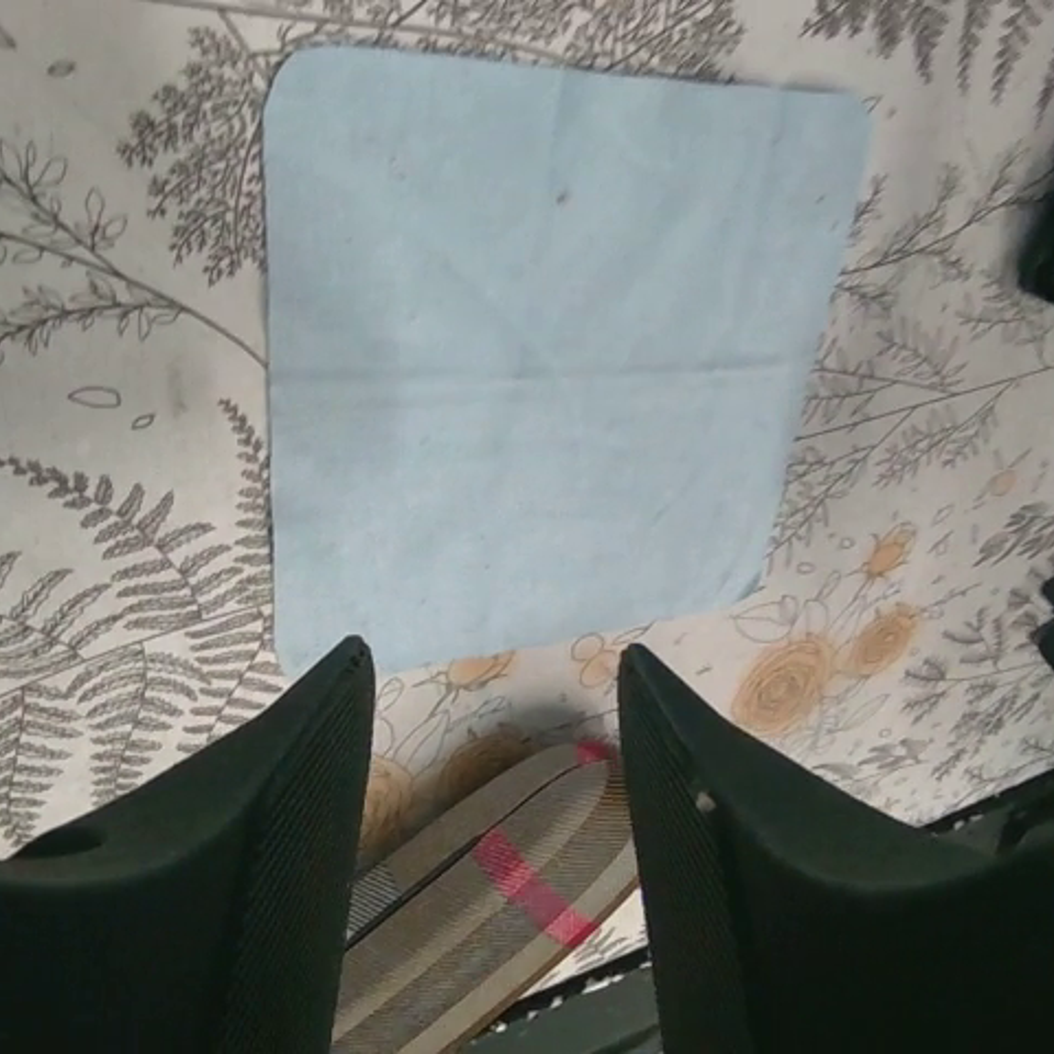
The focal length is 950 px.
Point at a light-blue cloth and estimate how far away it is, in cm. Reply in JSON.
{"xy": [556, 231], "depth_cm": 19.3}
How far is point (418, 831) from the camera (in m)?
0.262
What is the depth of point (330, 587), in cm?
21.0
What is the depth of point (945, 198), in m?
0.235
